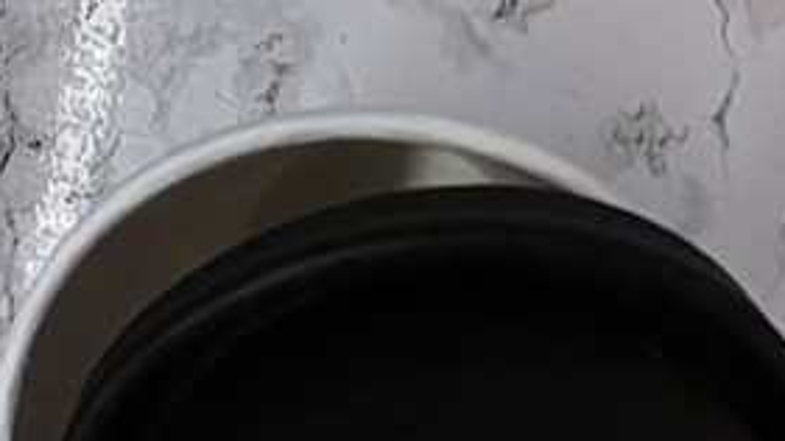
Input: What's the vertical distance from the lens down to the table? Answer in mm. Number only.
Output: 204
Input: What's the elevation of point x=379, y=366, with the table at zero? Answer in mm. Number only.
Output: 132
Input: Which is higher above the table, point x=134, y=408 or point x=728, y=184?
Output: point x=134, y=408
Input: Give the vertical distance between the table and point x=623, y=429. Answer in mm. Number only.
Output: 137
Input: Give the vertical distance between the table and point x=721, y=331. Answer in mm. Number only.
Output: 122
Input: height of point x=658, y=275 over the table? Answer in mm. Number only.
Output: 122
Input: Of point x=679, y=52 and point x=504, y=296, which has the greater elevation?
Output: point x=504, y=296
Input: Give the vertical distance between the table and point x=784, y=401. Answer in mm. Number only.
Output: 122
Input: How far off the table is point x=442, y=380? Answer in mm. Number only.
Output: 134
